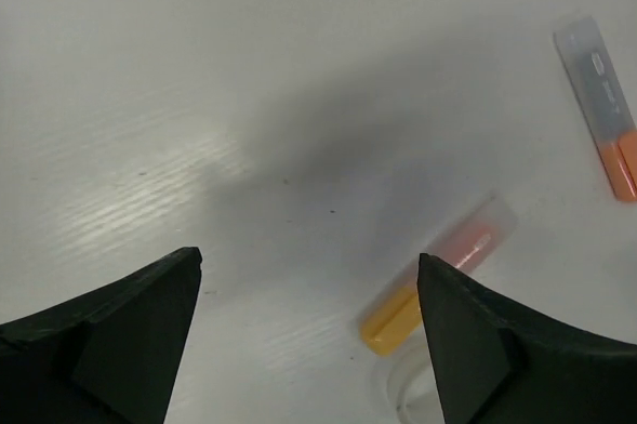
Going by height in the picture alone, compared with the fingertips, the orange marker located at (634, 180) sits higher.
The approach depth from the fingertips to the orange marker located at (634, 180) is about 10 centimeters.
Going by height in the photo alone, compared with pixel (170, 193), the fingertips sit lower.
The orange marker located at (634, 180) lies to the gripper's right.
